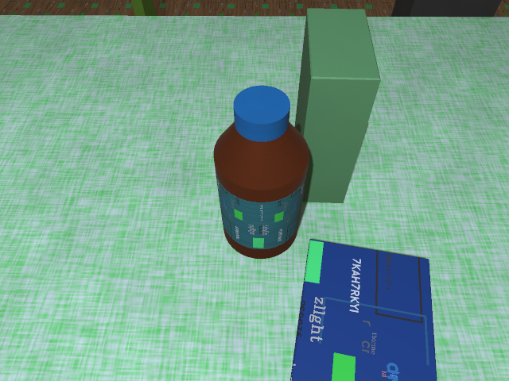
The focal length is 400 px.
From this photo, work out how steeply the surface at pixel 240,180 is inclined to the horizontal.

57°

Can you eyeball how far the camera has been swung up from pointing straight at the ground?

36°

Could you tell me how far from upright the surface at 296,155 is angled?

33°

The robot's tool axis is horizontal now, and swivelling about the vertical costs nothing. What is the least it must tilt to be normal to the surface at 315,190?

0°

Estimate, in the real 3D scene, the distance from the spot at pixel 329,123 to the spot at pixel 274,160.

5cm

